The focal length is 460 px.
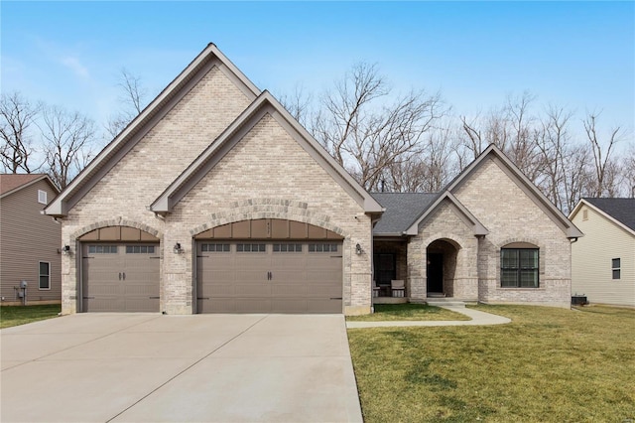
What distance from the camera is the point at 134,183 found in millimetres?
16547

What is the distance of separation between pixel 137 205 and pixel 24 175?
1532 cm

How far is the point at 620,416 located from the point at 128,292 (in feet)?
47.7

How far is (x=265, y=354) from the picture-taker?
30.5ft

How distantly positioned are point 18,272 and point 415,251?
67.0 ft

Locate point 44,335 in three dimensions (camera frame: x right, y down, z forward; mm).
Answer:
(-7145, 3229, 12117)

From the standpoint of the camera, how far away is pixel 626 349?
9.97 meters

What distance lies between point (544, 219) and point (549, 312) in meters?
5.30

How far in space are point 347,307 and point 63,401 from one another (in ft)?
31.5

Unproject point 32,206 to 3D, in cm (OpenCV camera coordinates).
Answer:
(-1579, -30, 2566)

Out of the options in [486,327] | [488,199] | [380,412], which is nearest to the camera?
[380,412]

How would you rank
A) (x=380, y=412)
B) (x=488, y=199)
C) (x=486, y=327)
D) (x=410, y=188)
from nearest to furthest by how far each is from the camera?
(x=380, y=412) → (x=486, y=327) → (x=488, y=199) → (x=410, y=188)

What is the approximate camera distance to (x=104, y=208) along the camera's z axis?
53.3ft

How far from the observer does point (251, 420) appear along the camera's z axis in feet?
18.9

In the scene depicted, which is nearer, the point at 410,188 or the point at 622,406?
the point at 622,406

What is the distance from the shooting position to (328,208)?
15156 millimetres

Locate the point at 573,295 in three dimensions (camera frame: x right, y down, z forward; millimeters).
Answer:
(15743, 5146, 28453)

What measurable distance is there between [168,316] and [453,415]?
11233 mm

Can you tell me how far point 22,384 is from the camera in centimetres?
746

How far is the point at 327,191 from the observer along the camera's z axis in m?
15.1

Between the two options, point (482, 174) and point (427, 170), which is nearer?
point (482, 174)

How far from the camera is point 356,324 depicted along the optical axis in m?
13.1

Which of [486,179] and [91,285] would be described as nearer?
[91,285]
